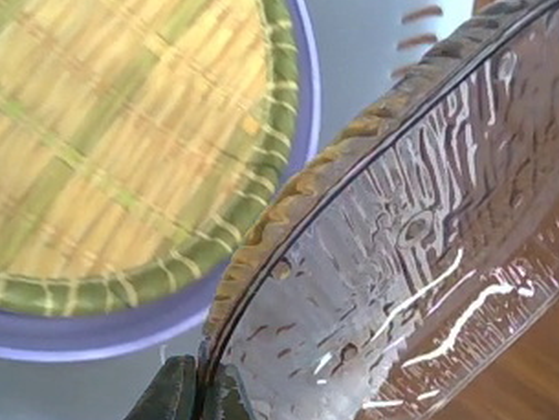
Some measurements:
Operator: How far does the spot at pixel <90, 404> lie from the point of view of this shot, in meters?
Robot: 0.261 m.
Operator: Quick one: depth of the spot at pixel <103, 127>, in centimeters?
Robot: 24.1 cm.
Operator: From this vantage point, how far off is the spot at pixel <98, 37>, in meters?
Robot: 0.246 m.
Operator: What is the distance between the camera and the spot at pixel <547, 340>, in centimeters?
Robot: 53.9 cm.
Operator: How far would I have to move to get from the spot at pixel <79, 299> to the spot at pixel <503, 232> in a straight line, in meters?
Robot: 0.123 m.
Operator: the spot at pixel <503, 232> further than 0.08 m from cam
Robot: Yes.
